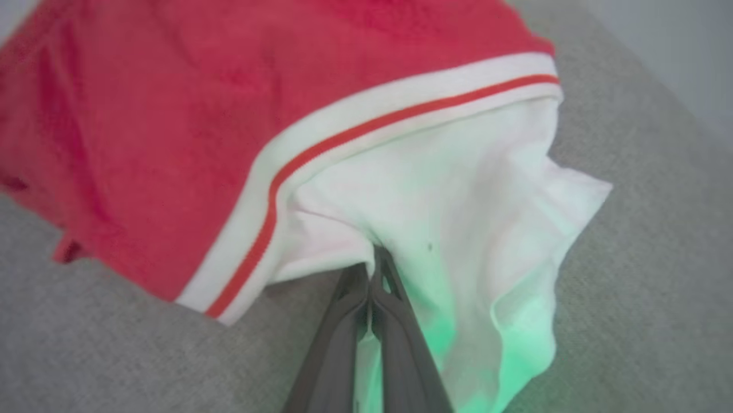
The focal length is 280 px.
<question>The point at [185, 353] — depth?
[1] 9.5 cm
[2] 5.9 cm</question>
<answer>[1] 9.5 cm</answer>
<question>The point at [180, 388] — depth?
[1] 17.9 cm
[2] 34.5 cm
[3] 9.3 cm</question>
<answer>[3] 9.3 cm</answer>
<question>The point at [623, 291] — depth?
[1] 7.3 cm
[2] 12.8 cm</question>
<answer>[2] 12.8 cm</answer>
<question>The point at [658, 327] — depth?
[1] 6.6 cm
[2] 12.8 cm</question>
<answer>[2] 12.8 cm</answer>
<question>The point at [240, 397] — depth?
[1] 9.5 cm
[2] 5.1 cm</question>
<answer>[1] 9.5 cm</answer>
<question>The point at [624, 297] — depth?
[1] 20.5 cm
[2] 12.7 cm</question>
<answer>[2] 12.7 cm</answer>
